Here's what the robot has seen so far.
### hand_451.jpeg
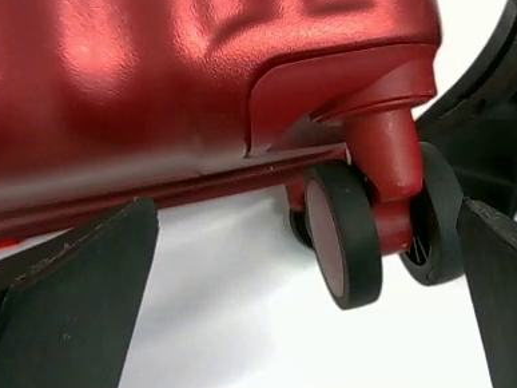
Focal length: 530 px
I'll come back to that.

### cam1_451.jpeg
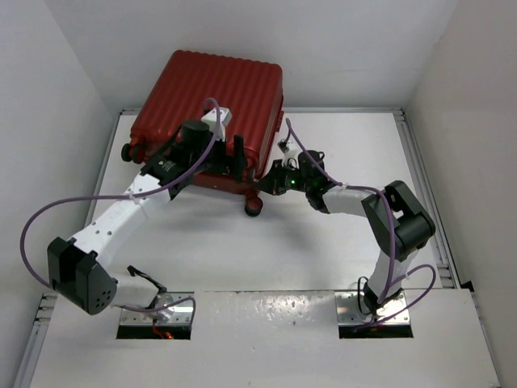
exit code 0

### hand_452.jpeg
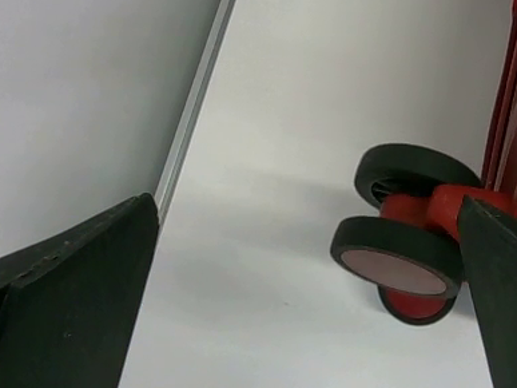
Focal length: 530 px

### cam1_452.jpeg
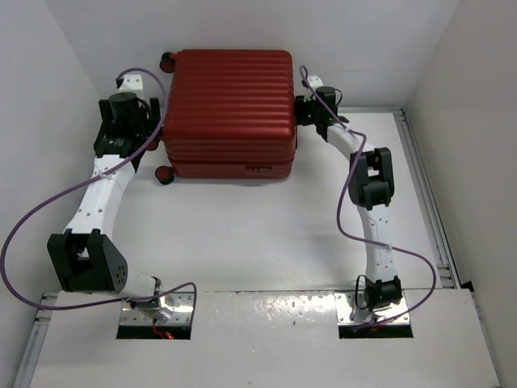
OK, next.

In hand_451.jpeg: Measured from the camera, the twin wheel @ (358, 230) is 7.2 inches away.
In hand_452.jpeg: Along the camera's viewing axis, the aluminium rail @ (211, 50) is 20.1 inches out.
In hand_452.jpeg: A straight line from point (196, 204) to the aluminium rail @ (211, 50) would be 6.0 inches long.
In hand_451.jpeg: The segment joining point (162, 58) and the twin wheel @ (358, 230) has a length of 3.4 inches.
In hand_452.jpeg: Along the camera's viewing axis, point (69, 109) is 18.0 inches out.
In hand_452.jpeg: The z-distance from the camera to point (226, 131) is 18.8 inches.
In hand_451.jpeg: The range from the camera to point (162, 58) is 5.7 inches.
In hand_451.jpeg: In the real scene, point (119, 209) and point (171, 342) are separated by 10.3 inches, point to point.
